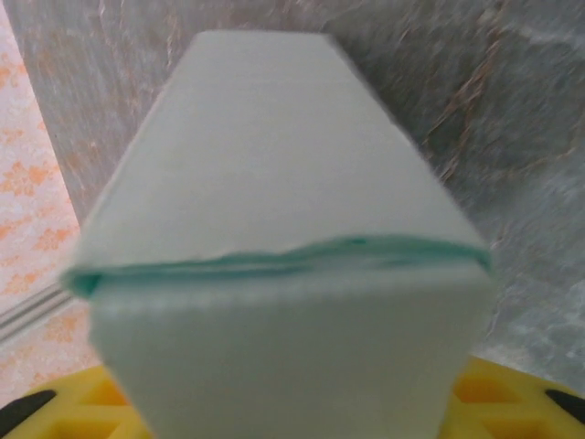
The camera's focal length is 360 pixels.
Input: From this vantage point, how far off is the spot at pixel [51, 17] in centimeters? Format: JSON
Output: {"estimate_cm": 23.5}
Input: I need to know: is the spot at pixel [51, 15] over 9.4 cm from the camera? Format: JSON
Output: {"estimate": true}
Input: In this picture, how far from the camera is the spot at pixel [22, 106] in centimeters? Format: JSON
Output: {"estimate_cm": 35.5}
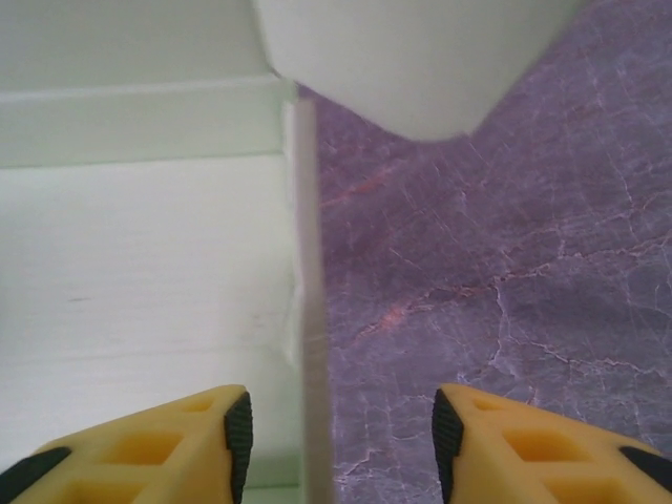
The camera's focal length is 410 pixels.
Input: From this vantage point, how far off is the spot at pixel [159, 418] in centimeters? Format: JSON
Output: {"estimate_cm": 7.3}
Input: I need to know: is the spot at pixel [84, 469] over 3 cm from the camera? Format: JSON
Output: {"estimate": true}
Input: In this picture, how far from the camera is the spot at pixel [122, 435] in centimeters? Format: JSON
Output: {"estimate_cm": 6.8}
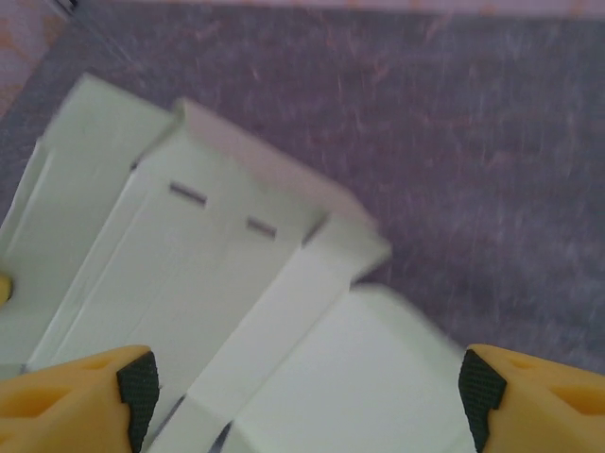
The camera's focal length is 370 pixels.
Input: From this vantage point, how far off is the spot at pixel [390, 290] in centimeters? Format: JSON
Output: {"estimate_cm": 28.4}
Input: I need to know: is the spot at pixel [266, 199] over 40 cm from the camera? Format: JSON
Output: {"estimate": false}
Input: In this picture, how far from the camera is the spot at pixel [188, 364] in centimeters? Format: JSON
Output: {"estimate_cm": 24.7}
